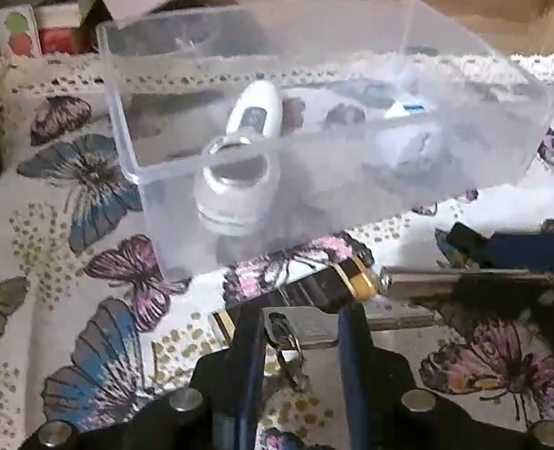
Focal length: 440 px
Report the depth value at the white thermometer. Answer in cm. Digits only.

26.7

